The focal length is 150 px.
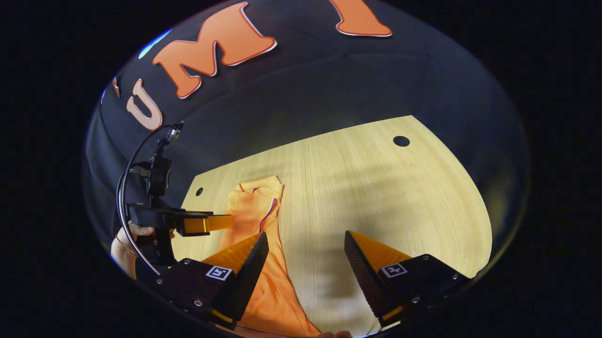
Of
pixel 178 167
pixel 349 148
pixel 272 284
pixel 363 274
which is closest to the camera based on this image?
pixel 363 274

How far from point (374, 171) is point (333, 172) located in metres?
0.11

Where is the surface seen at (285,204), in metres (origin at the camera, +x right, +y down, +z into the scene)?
(-0.042, 0.094, 0.384)

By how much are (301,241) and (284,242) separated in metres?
0.04

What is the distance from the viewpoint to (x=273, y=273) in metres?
0.25

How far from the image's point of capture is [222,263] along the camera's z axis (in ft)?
0.26

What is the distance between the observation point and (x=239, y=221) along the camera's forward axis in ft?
1.26

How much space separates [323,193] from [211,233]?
390 millimetres

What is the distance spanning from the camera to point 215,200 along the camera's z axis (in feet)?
1.66

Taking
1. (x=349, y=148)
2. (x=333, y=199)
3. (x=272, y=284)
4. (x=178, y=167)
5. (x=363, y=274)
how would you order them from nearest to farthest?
(x=363, y=274) < (x=272, y=284) < (x=333, y=199) < (x=349, y=148) < (x=178, y=167)

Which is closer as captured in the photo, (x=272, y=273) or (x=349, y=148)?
(x=272, y=273)

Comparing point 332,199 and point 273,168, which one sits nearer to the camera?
point 332,199

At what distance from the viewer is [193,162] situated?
618mm

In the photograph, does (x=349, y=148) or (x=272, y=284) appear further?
(x=349, y=148)

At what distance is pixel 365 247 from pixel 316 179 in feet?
1.01

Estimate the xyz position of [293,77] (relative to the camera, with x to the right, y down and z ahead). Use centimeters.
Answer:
(-2.1, -29.1, 32.6)

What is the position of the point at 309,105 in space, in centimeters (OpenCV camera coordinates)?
(2.3, -23.2, 41.2)

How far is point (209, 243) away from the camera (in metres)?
0.36

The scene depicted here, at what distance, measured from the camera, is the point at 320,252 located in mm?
266

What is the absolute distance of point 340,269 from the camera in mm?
226

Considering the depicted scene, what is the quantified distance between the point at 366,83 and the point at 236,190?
0.56 meters

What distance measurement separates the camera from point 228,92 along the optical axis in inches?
13.51

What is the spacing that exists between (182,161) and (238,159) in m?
0.35
